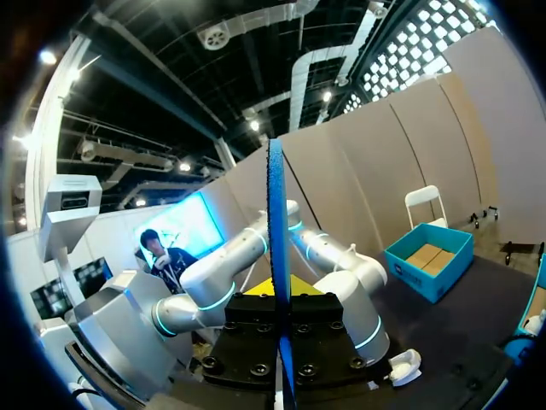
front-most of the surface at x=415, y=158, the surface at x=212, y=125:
the surface at x=415, y=158
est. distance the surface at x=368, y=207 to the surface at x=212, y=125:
5.2 m
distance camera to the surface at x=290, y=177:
1.7 m
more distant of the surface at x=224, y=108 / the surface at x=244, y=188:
the surface at x=224, y=108
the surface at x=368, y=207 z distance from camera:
1.9 m
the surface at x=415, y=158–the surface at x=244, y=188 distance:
2.0 m
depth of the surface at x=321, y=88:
5.2 m
